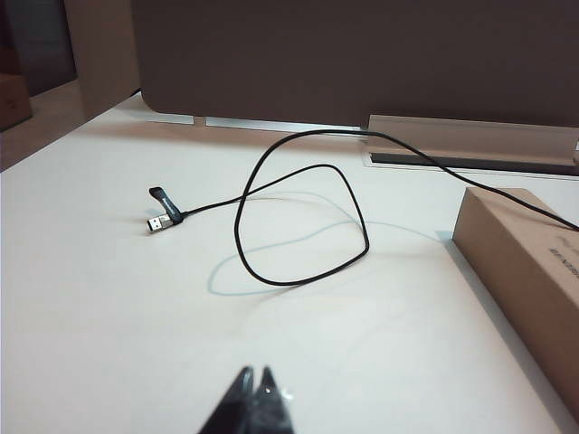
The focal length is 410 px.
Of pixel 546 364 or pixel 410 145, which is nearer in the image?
pixel 546 364

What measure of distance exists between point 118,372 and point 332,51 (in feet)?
1.972

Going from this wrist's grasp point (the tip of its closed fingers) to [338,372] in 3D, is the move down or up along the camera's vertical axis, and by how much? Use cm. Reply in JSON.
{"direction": "down", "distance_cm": 7.2}

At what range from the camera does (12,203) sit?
0.485 m

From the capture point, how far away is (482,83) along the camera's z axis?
718mm

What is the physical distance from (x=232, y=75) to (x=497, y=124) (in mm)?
474

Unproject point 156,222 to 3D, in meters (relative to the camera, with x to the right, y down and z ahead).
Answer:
(-0.154, 0.005, 0.448)

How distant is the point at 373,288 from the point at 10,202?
0.434 m

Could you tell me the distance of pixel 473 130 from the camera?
0.729m

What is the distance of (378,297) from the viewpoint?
1.206ft

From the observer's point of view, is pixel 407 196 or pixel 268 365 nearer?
pixel 268 365

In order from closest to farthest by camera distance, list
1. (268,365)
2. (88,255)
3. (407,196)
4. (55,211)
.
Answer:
(268,365)
(88,255)
(55,211)
(407,196)

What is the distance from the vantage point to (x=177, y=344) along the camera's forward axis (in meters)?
0.307

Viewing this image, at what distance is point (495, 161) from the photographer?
2.332ft

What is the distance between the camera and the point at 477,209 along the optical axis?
0.410 meters

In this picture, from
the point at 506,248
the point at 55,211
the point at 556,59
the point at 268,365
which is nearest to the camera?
the point at 268,365

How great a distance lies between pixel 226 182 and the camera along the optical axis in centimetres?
57.4

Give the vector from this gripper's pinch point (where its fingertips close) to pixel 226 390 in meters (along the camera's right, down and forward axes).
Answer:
(-0.038, 0.077, 0.180)

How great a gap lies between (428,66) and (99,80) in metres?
1.868

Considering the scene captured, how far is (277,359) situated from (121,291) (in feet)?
0.504

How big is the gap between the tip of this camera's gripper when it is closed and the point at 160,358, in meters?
0.228

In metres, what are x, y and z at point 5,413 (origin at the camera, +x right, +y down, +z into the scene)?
(-0.179, 0.120, 0.251)

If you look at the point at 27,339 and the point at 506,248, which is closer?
the point at 27,339

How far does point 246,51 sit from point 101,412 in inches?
24.15

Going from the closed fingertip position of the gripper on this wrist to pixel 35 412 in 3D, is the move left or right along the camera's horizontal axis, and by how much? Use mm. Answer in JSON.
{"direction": "left", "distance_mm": 152}

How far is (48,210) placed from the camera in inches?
18.76

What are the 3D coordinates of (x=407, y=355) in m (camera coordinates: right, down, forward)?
(0.083, 0.103, 0.309)
